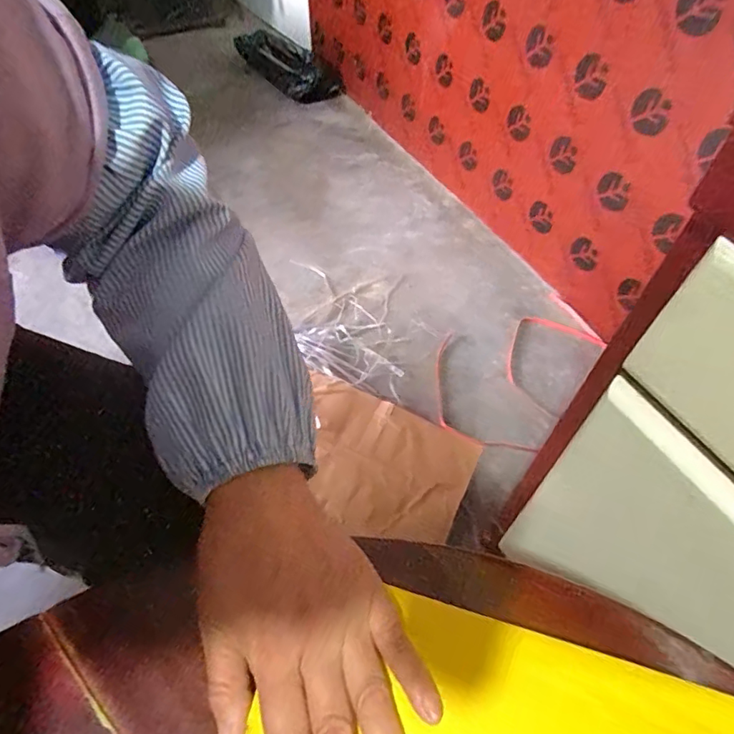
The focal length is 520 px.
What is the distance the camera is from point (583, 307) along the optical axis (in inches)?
43.89

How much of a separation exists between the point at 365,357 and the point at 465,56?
2.315 feet

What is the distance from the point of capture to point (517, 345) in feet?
3.538

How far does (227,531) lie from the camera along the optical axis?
0.919 ft

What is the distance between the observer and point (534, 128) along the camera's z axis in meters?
1.050

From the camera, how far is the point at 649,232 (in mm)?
927

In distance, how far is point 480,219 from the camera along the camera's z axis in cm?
126.0

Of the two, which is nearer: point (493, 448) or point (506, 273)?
point (493, 448)

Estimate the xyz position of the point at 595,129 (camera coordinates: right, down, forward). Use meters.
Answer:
(0.404, -0.421, 0.922)

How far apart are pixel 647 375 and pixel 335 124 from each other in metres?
1.421

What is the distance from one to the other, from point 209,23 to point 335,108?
0.640m

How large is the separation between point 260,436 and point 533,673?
0.633 ft

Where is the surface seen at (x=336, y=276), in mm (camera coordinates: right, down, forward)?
(-69, -206, 1184)

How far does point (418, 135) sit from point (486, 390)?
808 millimetres

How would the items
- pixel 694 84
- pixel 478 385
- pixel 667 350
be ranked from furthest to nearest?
pixel 478 385, pixel 694 84, pixel 667 350

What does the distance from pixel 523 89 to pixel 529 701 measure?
1073 millimetres

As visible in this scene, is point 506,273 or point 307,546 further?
point 506,273

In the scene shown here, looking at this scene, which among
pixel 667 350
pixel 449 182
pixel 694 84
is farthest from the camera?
pixel 449 182

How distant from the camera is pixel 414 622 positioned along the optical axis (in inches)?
11.43

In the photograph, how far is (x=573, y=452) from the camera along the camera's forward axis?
0.480 metres

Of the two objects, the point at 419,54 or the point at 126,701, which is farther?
the point at 419,54

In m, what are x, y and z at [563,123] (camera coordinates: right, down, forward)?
(0.372, -0.461, 0.986)

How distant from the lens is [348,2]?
1.433 metres
